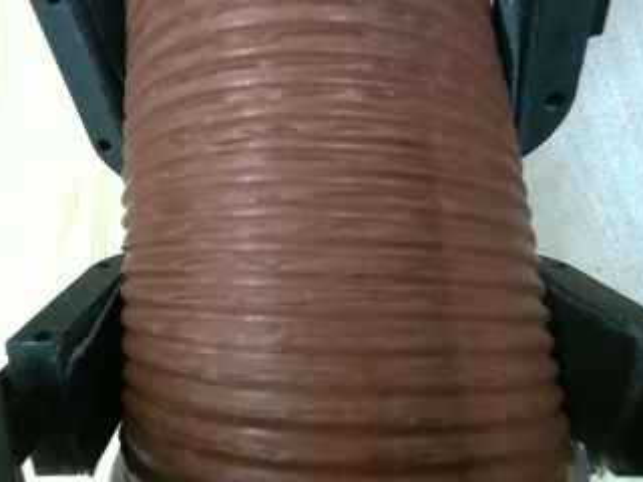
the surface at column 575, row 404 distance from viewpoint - 7 cm
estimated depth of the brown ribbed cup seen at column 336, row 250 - 5 cm
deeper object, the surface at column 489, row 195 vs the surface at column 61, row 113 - the surface at column 61, row 113
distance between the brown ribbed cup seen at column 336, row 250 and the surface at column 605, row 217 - 12 cm
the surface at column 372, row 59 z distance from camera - 6 cm
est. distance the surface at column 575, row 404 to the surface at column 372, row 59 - 6 cm
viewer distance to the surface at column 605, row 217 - 14 cm
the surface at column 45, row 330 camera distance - 6 cm
